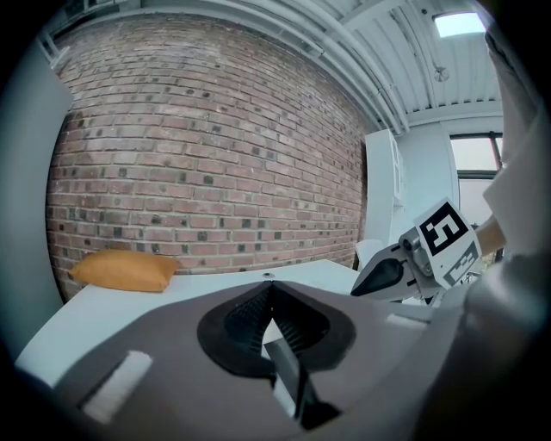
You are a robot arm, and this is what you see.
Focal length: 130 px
Question: Straight-line distance, the spot at <226, 212> to the spot at <269, 117>? Report lengths in cm.
Answer: about 55.9 cm

Question: If I'm looking through this camera, how far away is the spot at <378, 179>? Report lengths in cm.
Answer: about 100.3 cm

Question: Which is nearer to the camera, would you say: the spot at <319, 114> or the spot at <269, 117>?
Answer: the spot at <269, 117>

Question: Judge whether the spot at <255, 174> lies more than 20 cm away from the camera.
Answer: yep

